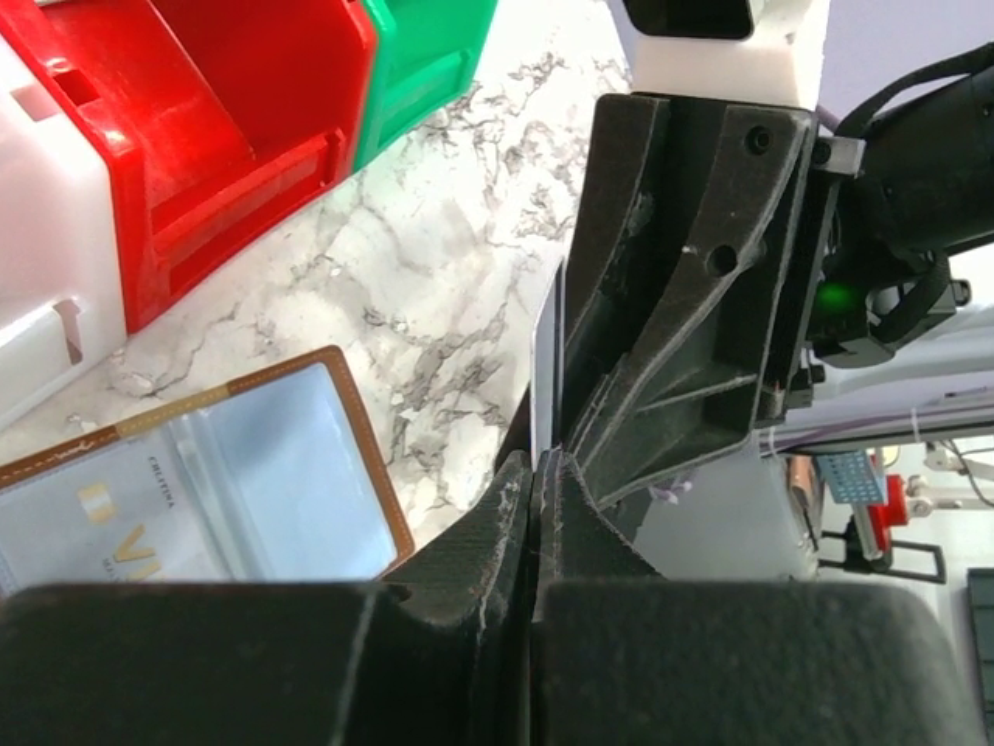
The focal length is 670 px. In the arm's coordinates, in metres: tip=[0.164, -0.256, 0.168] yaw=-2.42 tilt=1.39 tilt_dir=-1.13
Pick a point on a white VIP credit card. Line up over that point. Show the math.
White VIP credit card: pixel (100, 521)
Spot straight below the gripper: (176, 523)
Gap right in the image ≈ -0.025 m
Gap up in the image ≈ -0.004 m
Image right, in the arm's axes = (cos(yaw), sin(yaw)) = (cos(-2.42), sin(-2.42)) = (-0.751, -0.661)
Image up, in the arm's axes = (-sin(yaw), cos(yaw)) = (0.661, -0.751)
Move = gap right × image right + gap up × image up = -0.025 × (-0.751, -0.661) + (-0.004) × (0.661, -0.751) = (0.016, 0.020) m
Target = tip + move = (0.164, -0.256) + (0.016, 0.020) = (0.180, -0.236) m
Distance to move = √(0.016² + 0.020²) = 0.026 m
Lined up before the move (within 0.02 m)? 0.026 ≥ 0.02, so no
